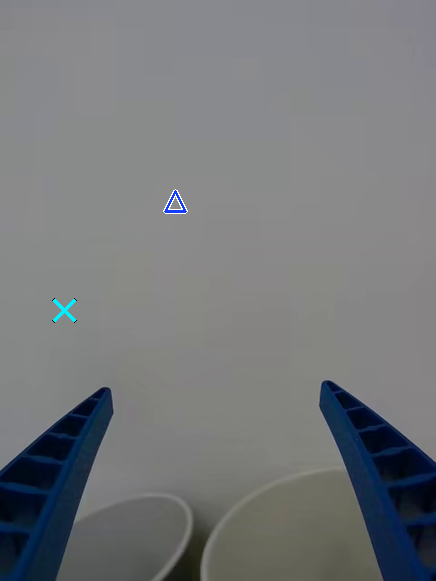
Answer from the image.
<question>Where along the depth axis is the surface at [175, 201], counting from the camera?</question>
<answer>About 41.5cm</answer>
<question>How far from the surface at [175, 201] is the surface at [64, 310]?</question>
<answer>About 21.0cm</answer>
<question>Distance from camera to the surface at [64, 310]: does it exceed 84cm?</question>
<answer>No</answer>
